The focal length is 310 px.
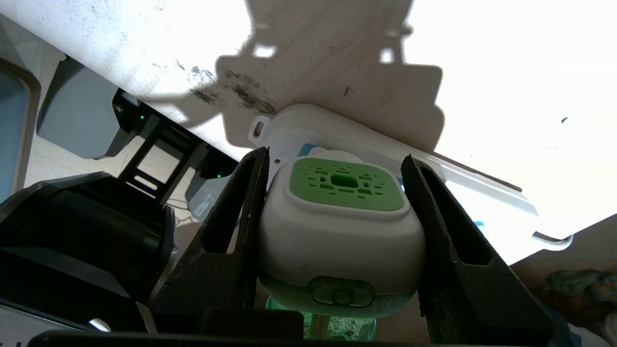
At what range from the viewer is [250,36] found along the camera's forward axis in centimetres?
16.6

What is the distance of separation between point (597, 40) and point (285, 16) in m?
0.15

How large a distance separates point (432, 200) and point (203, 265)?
67 millimetres

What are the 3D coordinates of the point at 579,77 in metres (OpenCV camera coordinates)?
(0.136, -0.049, 0.155)

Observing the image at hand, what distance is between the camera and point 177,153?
28.90 inches

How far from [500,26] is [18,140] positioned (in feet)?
3.90

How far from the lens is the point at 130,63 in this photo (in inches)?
7.29

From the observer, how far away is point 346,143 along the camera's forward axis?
16.8 centimetres

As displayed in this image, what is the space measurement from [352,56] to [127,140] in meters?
0.78

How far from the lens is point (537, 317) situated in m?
0.06

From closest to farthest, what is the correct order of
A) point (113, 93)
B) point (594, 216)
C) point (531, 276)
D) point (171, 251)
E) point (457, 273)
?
1. point (457, 273)
2. point (594, 216)
3. point (171, 251)
4. point (113, 93)
5. point (531, 276)

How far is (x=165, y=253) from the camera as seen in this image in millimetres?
382

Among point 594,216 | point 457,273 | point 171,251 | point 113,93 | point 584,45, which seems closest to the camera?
point 457,273

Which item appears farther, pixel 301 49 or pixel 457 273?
pixel 301 49

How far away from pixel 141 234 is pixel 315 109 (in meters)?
0.31

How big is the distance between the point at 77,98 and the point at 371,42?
0.74 m

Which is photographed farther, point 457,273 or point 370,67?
point 370,67

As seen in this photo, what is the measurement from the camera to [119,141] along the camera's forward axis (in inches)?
29.84

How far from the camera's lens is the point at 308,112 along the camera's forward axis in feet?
0.57

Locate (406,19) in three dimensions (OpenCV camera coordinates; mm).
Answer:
(46, -74, 148)

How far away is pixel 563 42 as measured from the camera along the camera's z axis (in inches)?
5.69

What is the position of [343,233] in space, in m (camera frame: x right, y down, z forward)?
(0.009, 0.015, 0.081)

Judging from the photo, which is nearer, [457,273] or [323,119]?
[457,273]
